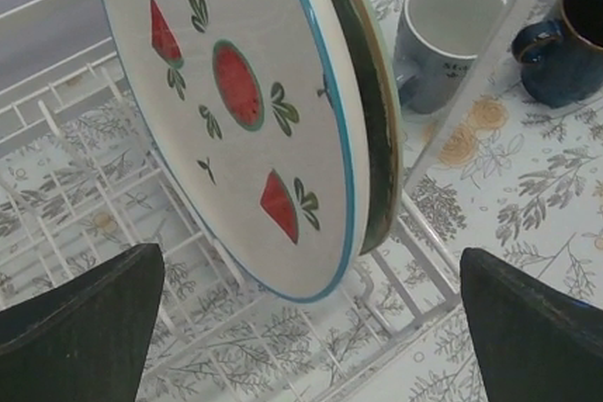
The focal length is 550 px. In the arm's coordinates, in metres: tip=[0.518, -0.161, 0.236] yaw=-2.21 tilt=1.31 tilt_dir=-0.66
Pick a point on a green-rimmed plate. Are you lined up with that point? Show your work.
Green-rimmed plate: pixel (370, 96)
Spot straight below the gripper: (285, 364)
Gap right in the picture ~ 0.015 m
Gap up in the picture ~ 0.044 m
Picture right, in the arm's axes = (cos(yaw), sin(yaw)) = (cos(-2.21), sin(-2.21)) = (-0.597, -0.803)
Picture up, in the arm's axes = (-sin(yaw), cos(yaw)) = (0.803, -0.597)
Move = gap right * picture right + gap up * picture up = 0.015 * (-0.597, -0.803) + 0.044 * (0.803, -0.597) = (0.026, -0.038) m
New position = tip + move = (0.518, -0.161) + (0.026, -0.038) = (0.544, -0.199) m
Distance to move = sqrt(0.026**2 + (-0.038)**2) = 0.046 m
Lined up (within 0.02 m)? 0.046 >= 0.02, so no
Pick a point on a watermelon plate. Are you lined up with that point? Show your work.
Watermelon plate: pixel (242, 73)
Spot straight below the gripper: (285, 364)
Gap right in the picture ~ -0.025 m
Gap up in the picture ~ 0.089 m
Picture right, in the arm's axes = (cos(yaw), sin(yaw)) = (cos(-2.21), sin(-2.21)) = (-0.597, -0.803)
Picture up, in the arm's axes = (-sin(yaw), cos(yaw)) = (0.803, -0.597)
Move = gap right * picture right + gap up * picture up = -0.025 * (-0.597, -0.803) + 0.089 * (0.803, -0.597) = (0.086, -0.033) m
New position = tip + move = (0.518, -0.161) + (0.086, -0.033) = (0.604, -0.194) m
Distance to move = sqrt(0.086**2 + (-0.033)**2) = 0.092 m
Lined up (within 0.02 m)? 0.092 >= 0.02, so no
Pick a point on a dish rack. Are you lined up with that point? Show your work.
Dish rack: pixel (45, 200)
Spot straight below the gripper: (285, 364)
Gap right in the picture ~ -0.164 m
Gap up in the picture ~ 0.103 m
Picture right, in the arm's axes = (cos(yaw), sin(yaw)) = (cos(-2.21), sin(-2.21)) = (-0.597, -0.803)
Picture up, in the arm's axes = (-sin(yaw), cos(yaw)) = (0.803, -0.597)
Move = gap right * picture right + gap up * picture up = -0.164 * (-0.597, -0.803) + 0.103 * (0.803, -0.597) = (0.181, 0.070) m
New position = tip + move = (0.518, -0.161) + (0.181, 0.070) = (0.699, -0.091) m
Distance to move = sqrt(0.181**2 + 0.070**2) = 0.194 m
Lined up (within 0.02 m)? 0.194 >= 0.02, so no
